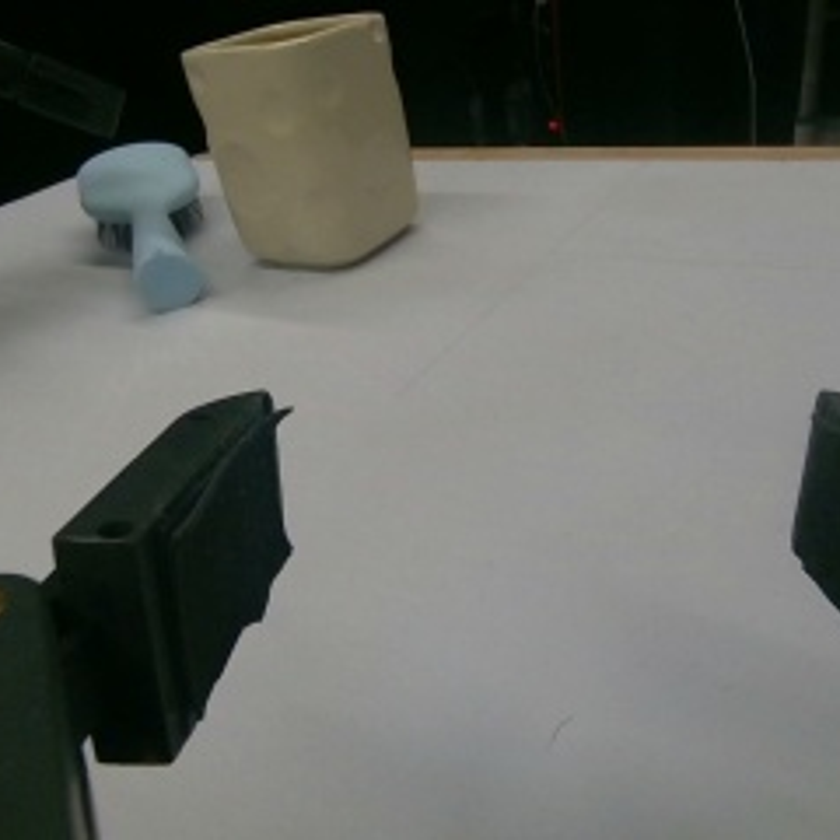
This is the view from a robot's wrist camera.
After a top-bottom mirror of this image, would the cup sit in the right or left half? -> Left
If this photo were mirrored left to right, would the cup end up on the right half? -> Yes
